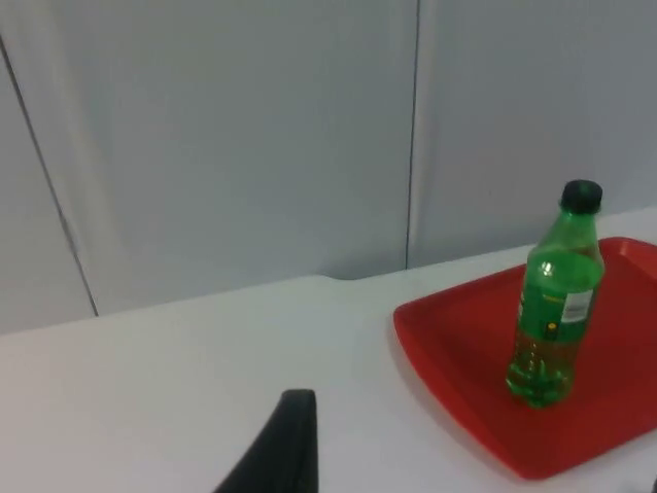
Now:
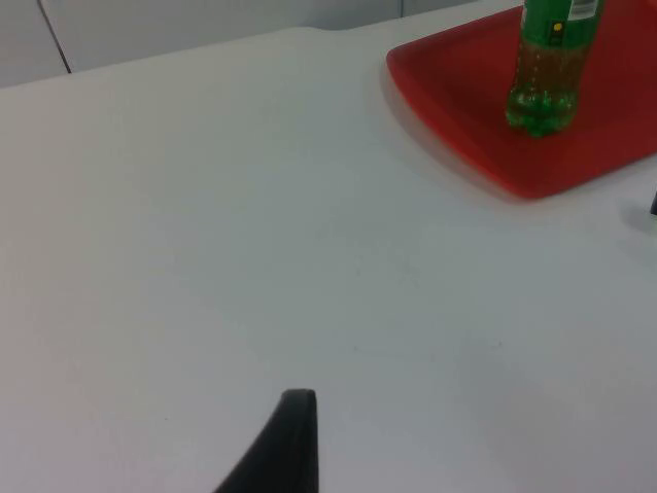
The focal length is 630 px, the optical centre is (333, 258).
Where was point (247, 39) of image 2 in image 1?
[265, 285]
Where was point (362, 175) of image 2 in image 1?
[372, 442]
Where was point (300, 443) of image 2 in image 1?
on the gripper
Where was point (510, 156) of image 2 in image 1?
[513, 429]
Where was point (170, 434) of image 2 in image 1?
out of view
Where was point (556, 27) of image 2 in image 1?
[550, 326]
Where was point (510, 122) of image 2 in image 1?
[511, 392]
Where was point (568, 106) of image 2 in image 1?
[565, 379]
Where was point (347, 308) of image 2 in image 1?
out of view
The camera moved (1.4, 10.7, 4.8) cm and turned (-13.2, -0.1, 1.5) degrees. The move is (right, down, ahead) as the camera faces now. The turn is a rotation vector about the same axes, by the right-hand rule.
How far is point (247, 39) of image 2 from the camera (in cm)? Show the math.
Match in image 1: (265, 285)
Lens distortion: small
Without the rotation = (265, 285) rotated by (13.2, 0.1, -1.5) degrees = (264, 140)
Disparity in y = 140 - 39 = 101 px
Pixels from centre = 140 - 258 = -118 px
Depth = (focal length × move down - pixels from centre × move ahead) / disparity = (630 × 10.7 - (-118) × 4.8) / 101 = (6741 - (-566.4)) / 101 = 7307.4 / 101 = 72.4 cm
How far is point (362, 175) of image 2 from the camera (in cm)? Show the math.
Match in image 1: (372, 442)
Lens distortion: small
Without the rotation = (372, 442) rotated by (13.2, 0.1, -1.5) degrees = (374, 291)
Disparity in y = 291 - 175 = 116 px
Pixels from centre = 291 - 258 = 33 px
Depth = (focal length × move down - pixels from centre × move ahead) / disparity = (630 × 10.7 - 33 × 4.8) / 116 = (6741 - 158.4) / 116 = 6582.6 / 116 = 56.7 cm
